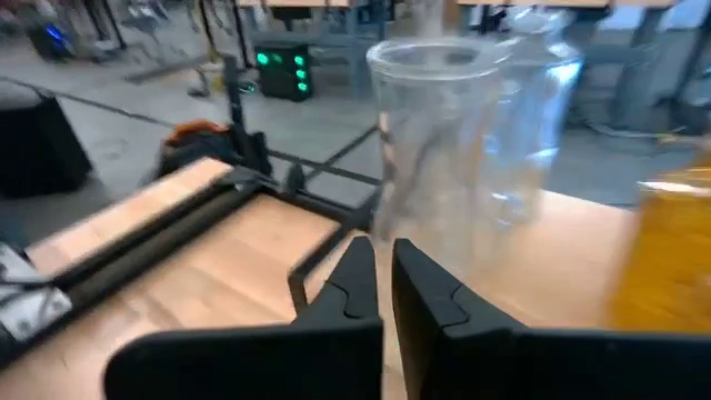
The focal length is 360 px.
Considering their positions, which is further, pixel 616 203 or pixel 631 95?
pixel 631 95

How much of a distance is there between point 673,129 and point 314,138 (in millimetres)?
2361

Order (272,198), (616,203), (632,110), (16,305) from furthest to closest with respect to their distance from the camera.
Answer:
1. (632,110)
2. (616,203)
3. (272,198)
4. (16,305)

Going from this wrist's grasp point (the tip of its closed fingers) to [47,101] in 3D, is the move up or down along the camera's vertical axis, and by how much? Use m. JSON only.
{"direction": "up", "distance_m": 0.566}

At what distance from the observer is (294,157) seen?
2.30 m

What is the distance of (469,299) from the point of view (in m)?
0.07

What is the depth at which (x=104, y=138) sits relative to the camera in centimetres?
281.1

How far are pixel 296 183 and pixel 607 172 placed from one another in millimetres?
2057

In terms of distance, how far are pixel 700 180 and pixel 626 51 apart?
3011 mm

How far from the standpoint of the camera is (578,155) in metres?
2.15

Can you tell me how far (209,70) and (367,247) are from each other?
167.85 inches

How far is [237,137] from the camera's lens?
1.42m

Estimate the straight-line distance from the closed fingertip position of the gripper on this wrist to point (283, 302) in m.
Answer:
0.31

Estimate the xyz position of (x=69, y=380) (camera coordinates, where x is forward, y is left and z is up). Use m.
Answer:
(0.339, 0.271, -0.174)

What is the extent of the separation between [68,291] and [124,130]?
3.00 metres

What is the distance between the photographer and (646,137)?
2259 millimetres

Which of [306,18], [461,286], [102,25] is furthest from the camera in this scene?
[102,25]

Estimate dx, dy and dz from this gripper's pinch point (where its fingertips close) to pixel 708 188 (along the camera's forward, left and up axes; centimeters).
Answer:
(3.4, -13.2, 2.2)

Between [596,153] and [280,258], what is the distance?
2.32 metres

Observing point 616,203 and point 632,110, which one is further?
point 632,110

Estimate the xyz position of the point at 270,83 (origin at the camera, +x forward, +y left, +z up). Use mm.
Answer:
(3292, 769, 1044)

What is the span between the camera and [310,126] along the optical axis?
268.7 cm

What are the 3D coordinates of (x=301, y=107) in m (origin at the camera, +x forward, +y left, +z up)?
(3.036, 0.445, 0.764)

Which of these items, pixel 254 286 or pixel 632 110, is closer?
pixel 254 286

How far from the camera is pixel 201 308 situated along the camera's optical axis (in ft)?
1.30

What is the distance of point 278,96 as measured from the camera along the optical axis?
3320 millimetres

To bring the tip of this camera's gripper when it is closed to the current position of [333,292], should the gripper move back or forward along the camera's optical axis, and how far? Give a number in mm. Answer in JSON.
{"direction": "back", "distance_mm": 39}
